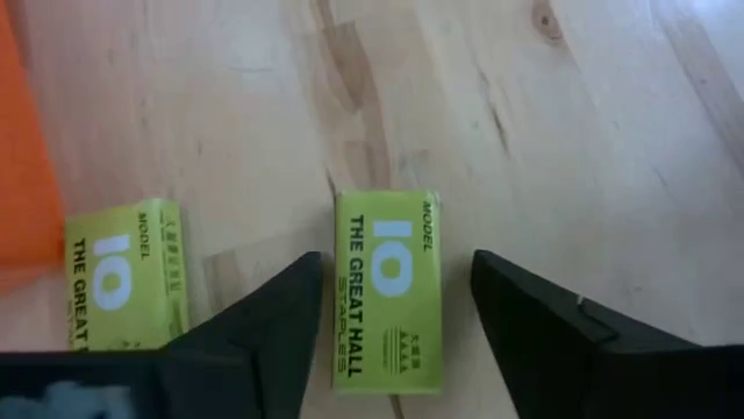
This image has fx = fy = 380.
Suppose the orange bin located at (31, 227) gets flicked horizontally so it leaves the picture as soon as possible. Does it go left or right?
left

Moving the orange bin located at (31, 227) which way, right or left, would make it more off-centre in the picture?
left

